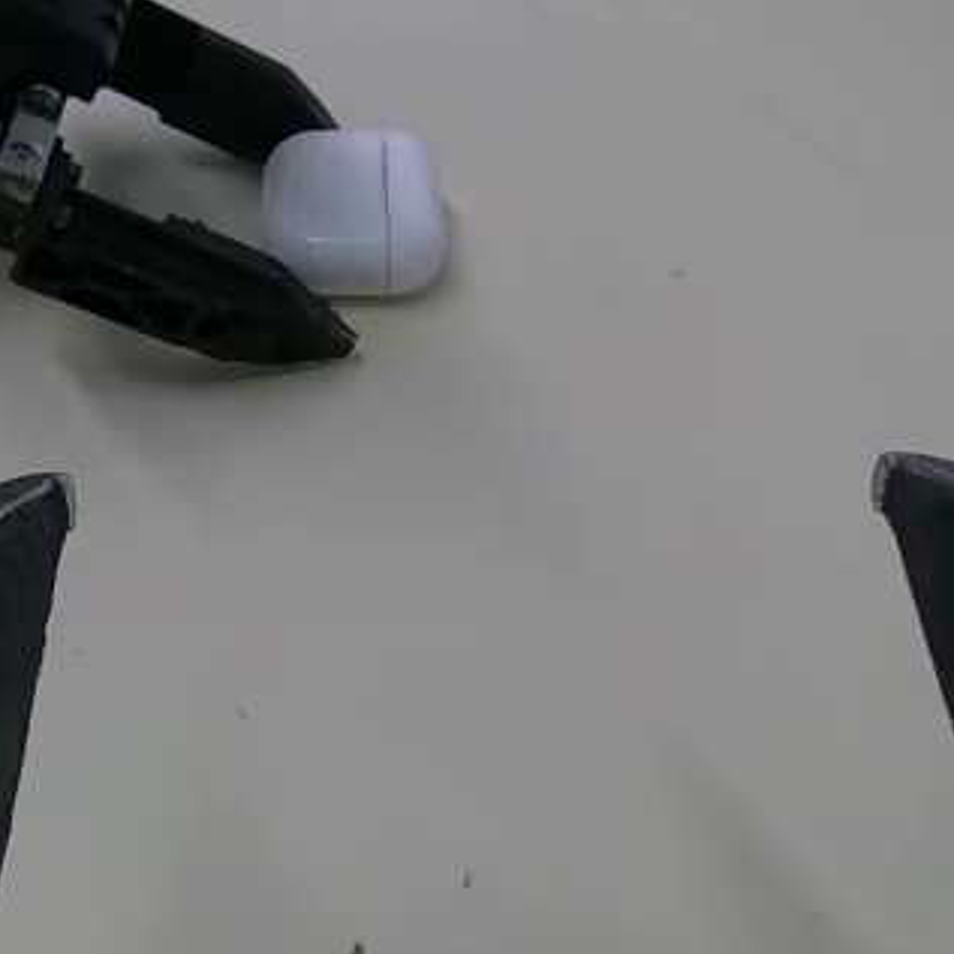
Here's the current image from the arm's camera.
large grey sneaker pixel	no large grey sneaker visible
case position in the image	(359, 209)
